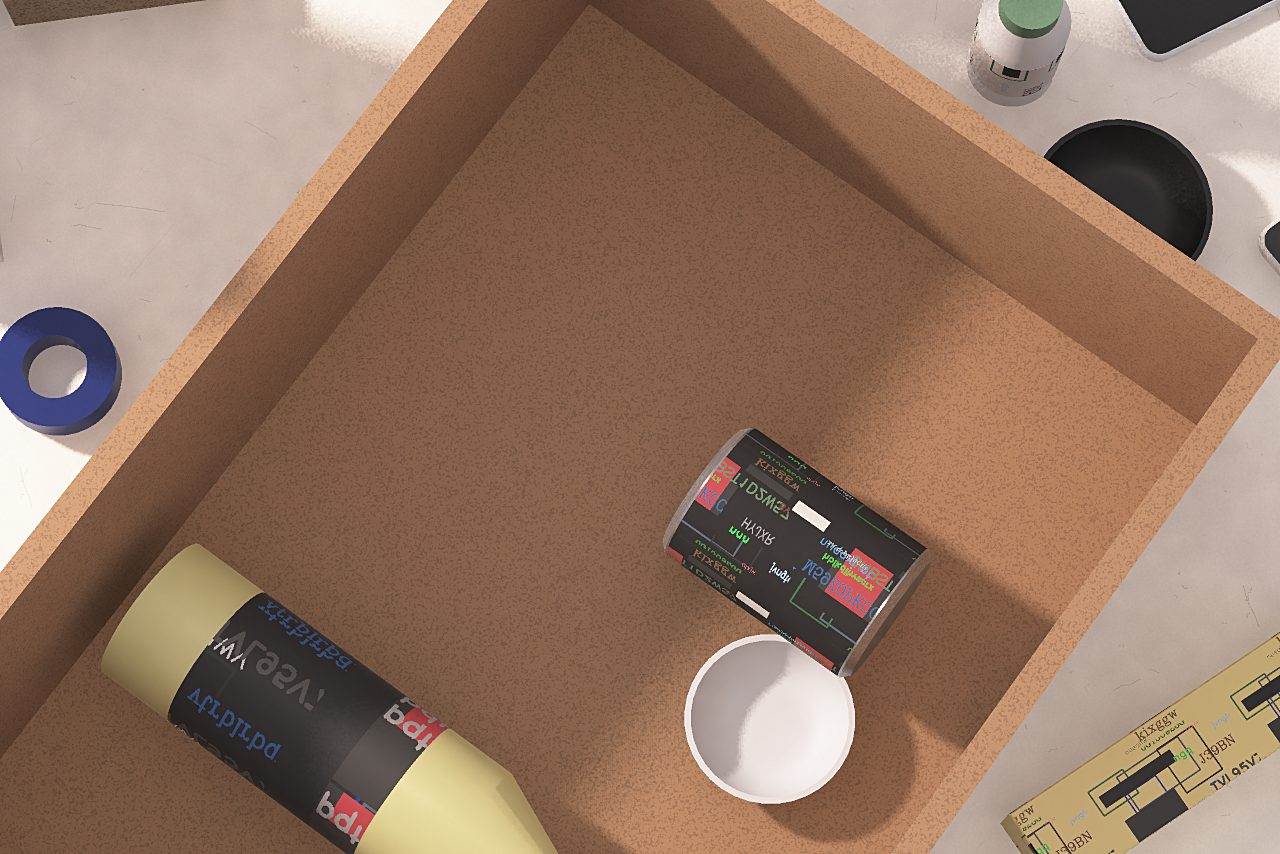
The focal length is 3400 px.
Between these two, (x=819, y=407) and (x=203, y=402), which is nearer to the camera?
(x=203, y=402)

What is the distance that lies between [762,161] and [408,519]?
255mm

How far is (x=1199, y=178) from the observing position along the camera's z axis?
169.3 cm

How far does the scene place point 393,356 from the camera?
169.0 cm

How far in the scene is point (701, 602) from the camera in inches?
65.43

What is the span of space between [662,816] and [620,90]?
14.51 inches

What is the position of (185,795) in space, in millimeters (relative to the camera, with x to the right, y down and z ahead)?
(-219, 178, 1639)

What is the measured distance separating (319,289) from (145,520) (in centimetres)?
13.7

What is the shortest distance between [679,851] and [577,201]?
12.99 inches

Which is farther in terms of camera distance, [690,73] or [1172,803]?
[690,73]

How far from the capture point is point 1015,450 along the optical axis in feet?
5.513

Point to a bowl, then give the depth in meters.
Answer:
(768, 720), 1.645 meters

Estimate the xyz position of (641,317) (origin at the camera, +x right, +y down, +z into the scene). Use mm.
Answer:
(1, -55, 1695)

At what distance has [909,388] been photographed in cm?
168.7

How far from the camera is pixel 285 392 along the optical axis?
1684 millimetres

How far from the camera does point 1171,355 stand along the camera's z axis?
5.306ft

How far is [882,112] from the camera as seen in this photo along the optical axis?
158.6 centimetres
